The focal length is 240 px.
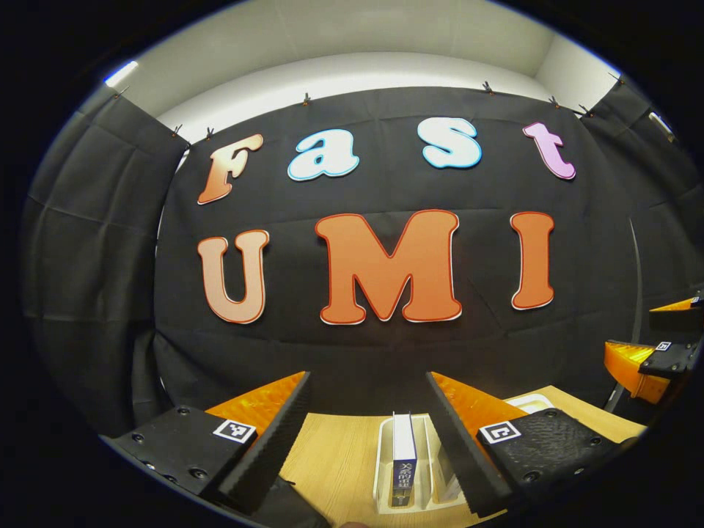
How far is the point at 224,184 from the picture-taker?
779 millimetres

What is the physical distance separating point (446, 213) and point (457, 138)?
1.069 ft

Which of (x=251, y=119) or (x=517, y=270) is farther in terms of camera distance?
(x=251, y=119)

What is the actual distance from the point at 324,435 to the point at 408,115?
4.033ft

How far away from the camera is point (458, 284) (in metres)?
0.572

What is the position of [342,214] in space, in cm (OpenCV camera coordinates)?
(-2.7, -15.8, 64.7)

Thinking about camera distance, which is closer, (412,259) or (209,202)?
(412,259)

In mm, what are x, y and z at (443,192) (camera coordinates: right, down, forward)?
(256, -232, 602)

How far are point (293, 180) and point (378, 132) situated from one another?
0.336 meters

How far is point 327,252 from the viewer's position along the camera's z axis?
25.60 inches

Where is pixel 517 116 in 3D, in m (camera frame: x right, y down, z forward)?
(0.669, -0.708, 0.595)

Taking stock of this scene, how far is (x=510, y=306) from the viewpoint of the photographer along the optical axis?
0.548m

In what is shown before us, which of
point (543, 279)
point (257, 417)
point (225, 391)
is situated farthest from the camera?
point (225, 391)

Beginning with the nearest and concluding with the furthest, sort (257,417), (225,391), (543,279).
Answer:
(257,417) < (543,279) < (225,391)

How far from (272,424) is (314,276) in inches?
22.99

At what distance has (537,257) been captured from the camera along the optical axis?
0.543 m

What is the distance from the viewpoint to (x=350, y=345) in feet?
2.040

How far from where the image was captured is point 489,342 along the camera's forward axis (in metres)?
0.543

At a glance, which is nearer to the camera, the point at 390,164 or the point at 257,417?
the point at 257,417

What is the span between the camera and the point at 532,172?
573mm

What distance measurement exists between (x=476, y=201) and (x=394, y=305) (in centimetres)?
41.3

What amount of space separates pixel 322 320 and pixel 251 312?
247 millimetres

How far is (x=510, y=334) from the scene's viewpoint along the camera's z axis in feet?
1.764
